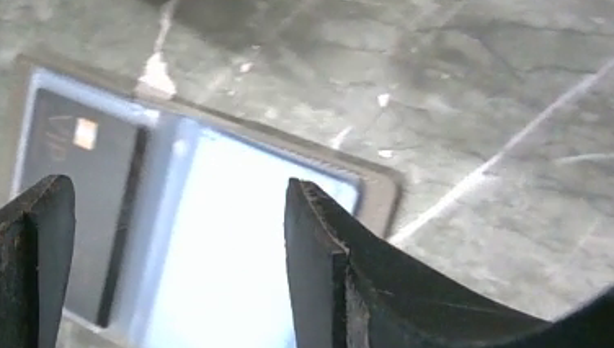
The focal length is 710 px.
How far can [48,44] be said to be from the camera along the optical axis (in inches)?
10.77

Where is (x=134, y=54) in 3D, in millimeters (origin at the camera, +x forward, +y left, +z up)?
(262, 66, 46)

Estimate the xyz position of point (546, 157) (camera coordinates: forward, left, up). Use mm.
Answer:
(226, -71, 6)

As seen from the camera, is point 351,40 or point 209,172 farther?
point 209,172

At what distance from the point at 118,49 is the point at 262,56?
0.060 metres

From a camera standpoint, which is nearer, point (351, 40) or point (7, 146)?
point (351, 40)

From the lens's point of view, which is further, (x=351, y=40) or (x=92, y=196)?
(x=92, y=196)

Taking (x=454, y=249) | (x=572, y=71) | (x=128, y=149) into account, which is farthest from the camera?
(x=128, y=149)

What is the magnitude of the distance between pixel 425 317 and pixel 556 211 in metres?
0.163

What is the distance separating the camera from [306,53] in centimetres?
24.2

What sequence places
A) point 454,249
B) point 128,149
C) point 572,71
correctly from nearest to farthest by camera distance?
1. point 572,71
2. point 454,249
3. point 128,149

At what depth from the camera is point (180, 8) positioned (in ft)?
0.830

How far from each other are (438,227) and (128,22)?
134mm

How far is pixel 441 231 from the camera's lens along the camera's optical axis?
0.241m

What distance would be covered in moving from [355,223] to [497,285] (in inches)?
5.32

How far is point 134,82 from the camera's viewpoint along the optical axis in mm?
265

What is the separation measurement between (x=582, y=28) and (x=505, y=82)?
0.026 m

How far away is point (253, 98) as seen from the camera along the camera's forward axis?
0.824ft

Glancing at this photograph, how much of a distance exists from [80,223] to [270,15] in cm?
11.2

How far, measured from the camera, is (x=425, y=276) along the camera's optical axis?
0.095 meters

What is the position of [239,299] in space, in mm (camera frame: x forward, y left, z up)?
(267, 26, -46)

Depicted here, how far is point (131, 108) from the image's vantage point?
0.259m

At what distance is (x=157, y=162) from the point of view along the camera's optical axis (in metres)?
0.262
